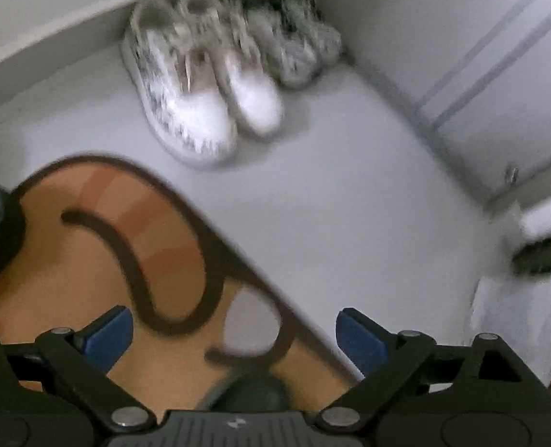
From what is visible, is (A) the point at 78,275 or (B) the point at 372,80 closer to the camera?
(A) the point at 78,275

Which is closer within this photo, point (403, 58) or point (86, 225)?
point (86, 225)

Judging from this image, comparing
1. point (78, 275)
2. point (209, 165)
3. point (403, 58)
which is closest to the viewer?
point (78, 275)

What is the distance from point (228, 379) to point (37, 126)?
420 mm

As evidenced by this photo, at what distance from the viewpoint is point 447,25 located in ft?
1.82

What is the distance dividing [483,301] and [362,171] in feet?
1.07

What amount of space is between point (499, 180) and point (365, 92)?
34.4 cm

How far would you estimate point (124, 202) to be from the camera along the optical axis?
1.375ft

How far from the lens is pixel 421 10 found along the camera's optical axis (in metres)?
0.57

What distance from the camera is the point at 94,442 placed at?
0.153ft

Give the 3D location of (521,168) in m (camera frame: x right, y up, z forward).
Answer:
(0.509, 0.113, 0.613)

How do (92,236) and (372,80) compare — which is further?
(372,80)

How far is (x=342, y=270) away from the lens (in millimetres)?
506

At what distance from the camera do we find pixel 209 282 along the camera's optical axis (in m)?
0.42

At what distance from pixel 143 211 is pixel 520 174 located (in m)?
0.71

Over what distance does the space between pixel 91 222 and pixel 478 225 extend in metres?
0.72

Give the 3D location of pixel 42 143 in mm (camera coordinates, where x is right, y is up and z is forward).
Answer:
(-310, 110, 405)

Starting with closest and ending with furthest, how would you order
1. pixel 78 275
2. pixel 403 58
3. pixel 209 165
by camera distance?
pixel 78 275
pixel 209 165
pixel 403 58

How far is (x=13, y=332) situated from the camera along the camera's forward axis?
305mm

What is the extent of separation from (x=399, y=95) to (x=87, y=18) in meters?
0.61

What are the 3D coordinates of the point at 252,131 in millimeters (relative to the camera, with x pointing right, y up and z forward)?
(-32, 134, 520)

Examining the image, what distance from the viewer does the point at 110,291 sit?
1.220ft

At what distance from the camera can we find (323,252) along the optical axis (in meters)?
0.51
